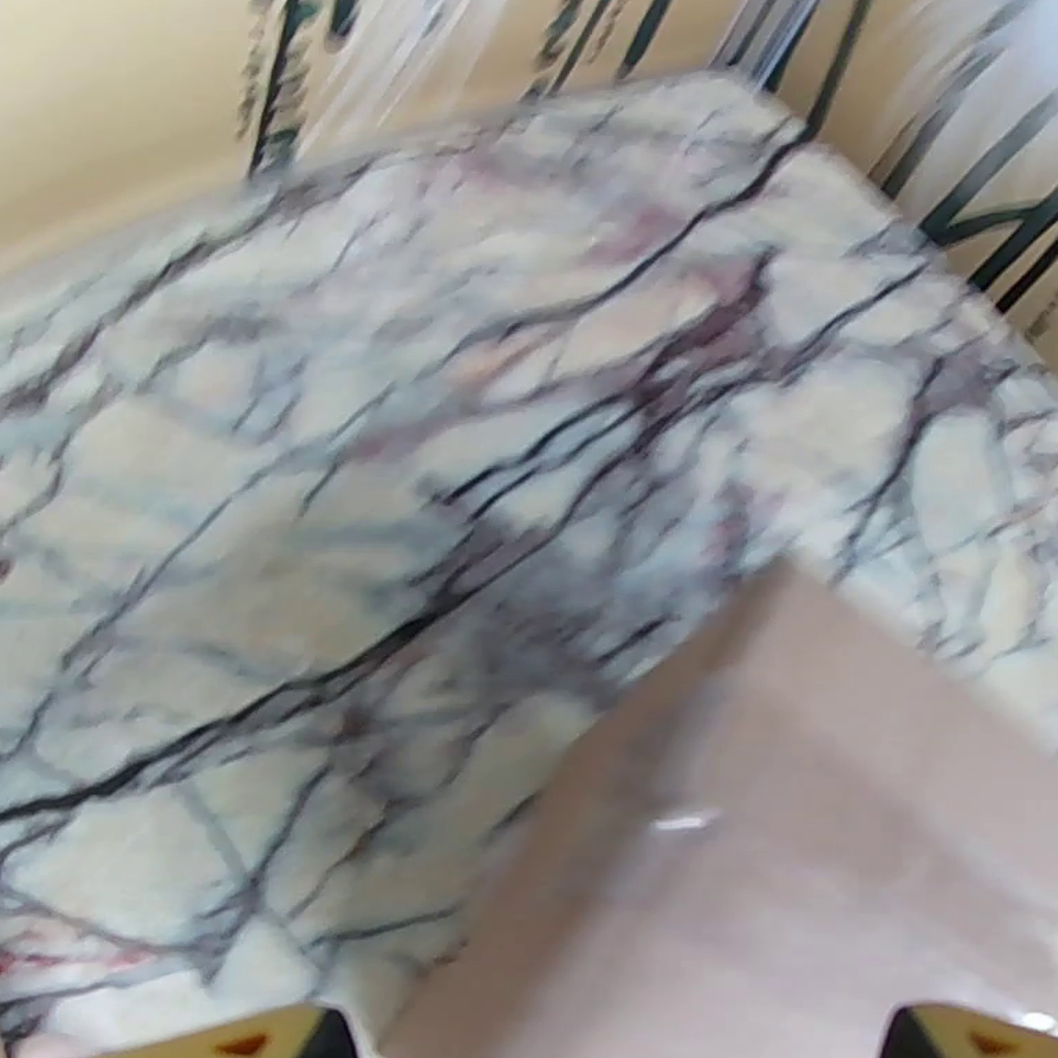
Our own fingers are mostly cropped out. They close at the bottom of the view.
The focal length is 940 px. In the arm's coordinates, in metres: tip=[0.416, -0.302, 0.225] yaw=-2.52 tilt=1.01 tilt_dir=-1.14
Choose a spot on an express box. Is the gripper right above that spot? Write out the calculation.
Express box: pixel (856, 911)
Going straight down, the gripper lands at: (380, 1045)
Offset right in the image ≈ 0.067 m
Offset up in the image ≈ 0.021 m
Image right, in the arm's axes = (cos(yaw), sin(yaw)) = (cos(-2.52), sin(-2.52)) = (-0.813, -0.582)
Image up, in the arm's axes = (-sin(yaw), cos(yaw)) = (0.582, -0.813)
Move = offset right × image right + offset up × image up = 0.067 × (-0.813, -0.582) + 0.021 × (0.582, -0.813) = (-0.042, -0.056) m
Target = tip + move = (0.416, -0.302) + (-0.042, -0.056) = (0.374, -0.358) m
Length of the move = √((-0.042)² + (-0.056)²) = 0.070 m
Lined up (within 0.02 m)? 0.070 ≥ 0.02, so no
